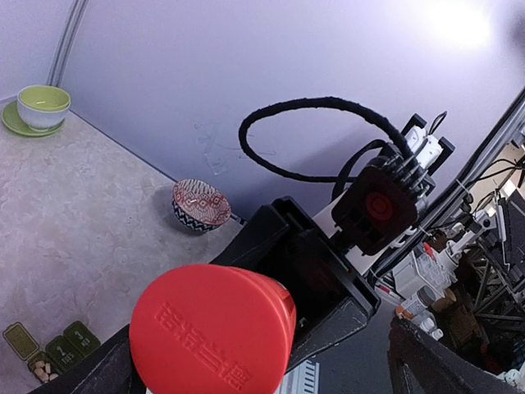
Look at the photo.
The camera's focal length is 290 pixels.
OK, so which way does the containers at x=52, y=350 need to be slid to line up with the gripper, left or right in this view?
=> right
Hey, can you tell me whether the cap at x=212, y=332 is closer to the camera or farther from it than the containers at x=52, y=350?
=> closer
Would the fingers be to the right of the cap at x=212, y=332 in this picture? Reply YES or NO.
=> YES.
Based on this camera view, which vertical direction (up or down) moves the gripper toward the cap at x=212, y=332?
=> up
